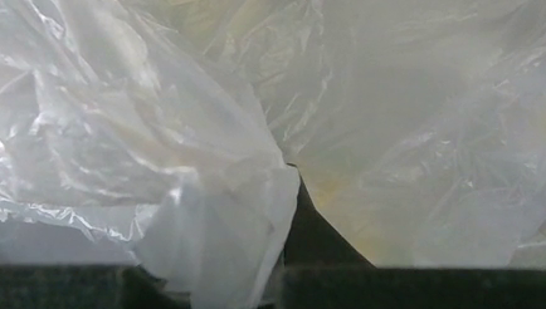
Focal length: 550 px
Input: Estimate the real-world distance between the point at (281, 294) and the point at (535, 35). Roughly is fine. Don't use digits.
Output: eight inches
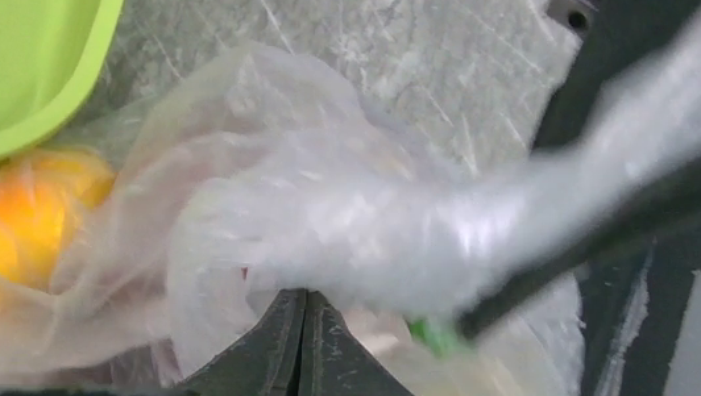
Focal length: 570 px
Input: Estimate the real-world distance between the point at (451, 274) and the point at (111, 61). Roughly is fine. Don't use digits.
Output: ten inches
